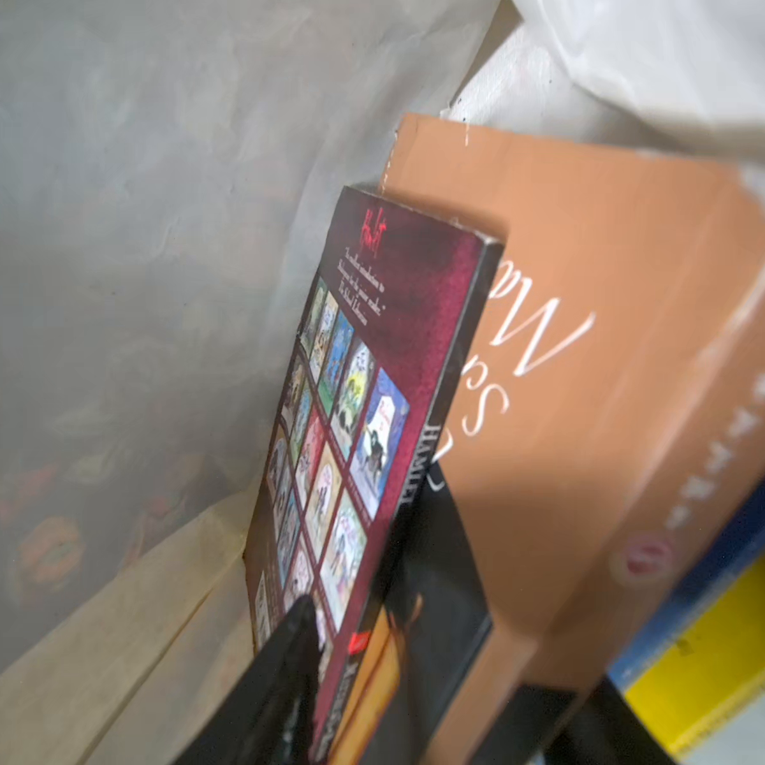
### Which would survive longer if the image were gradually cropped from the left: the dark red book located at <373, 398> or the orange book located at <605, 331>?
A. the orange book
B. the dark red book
A. the orange book

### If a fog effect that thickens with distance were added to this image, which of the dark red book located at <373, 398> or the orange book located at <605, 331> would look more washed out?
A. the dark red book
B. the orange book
A. the dark red book

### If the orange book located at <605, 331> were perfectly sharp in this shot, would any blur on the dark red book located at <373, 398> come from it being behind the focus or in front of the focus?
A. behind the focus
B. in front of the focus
A. behind the focus

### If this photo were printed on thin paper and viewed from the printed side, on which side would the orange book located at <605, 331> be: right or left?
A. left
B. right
B. right

